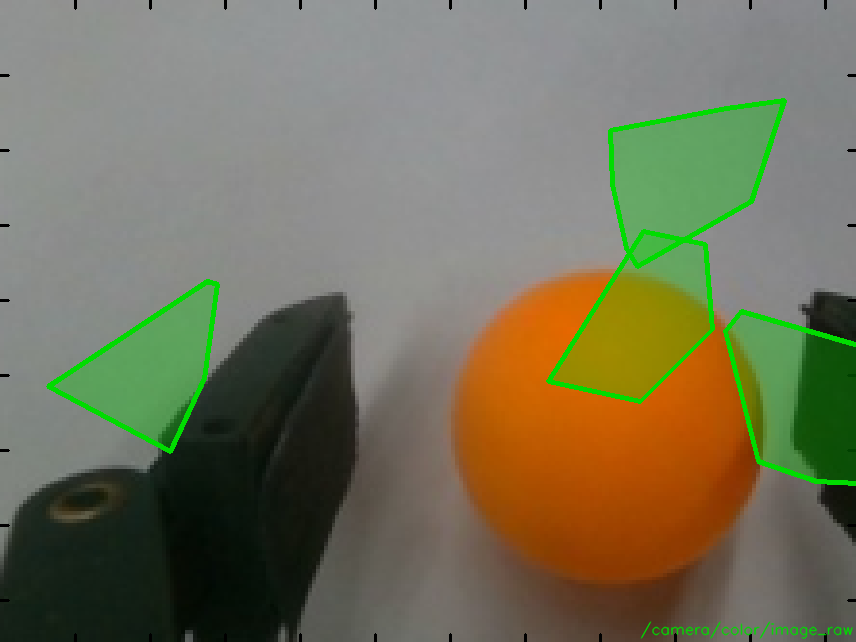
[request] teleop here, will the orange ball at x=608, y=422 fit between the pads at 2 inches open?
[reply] Yes
